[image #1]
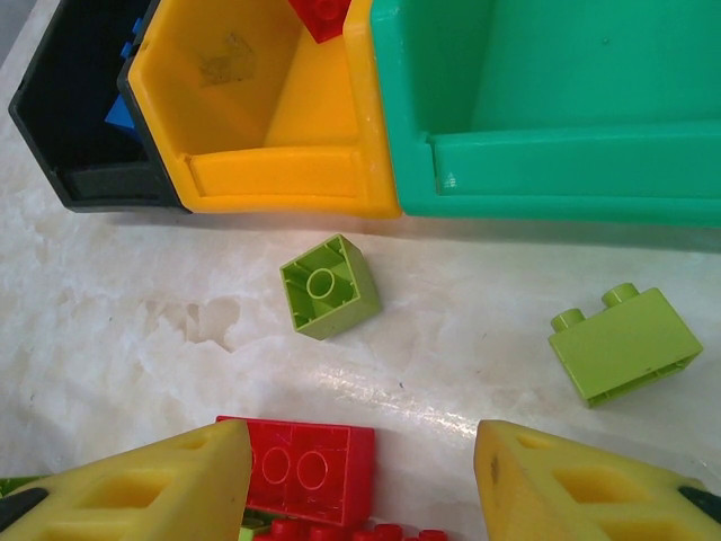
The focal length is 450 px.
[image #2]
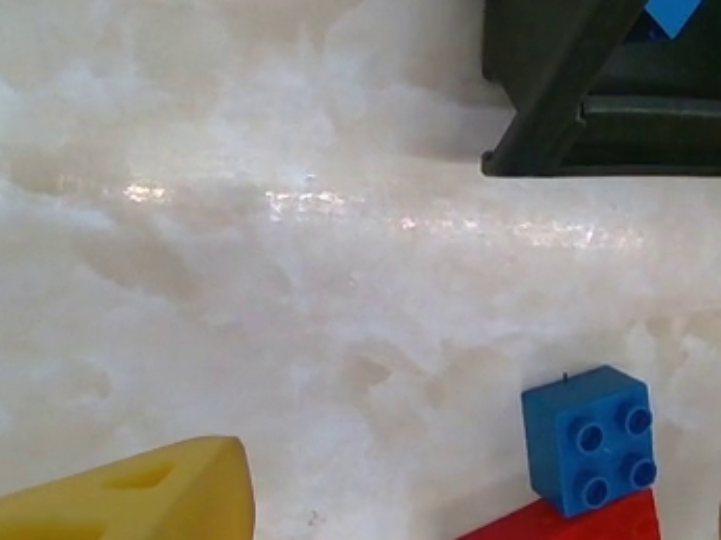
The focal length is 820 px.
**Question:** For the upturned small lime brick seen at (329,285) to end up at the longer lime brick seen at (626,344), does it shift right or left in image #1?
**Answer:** right

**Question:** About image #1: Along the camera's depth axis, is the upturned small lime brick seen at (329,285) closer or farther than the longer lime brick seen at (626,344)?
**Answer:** farther

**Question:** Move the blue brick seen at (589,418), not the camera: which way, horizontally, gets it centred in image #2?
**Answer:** left

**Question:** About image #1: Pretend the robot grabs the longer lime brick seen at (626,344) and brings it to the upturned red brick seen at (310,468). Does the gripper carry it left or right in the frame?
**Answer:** left

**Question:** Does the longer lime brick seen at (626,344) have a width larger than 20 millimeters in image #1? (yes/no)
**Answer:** Yes.

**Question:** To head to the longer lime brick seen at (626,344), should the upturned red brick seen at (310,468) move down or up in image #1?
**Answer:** up

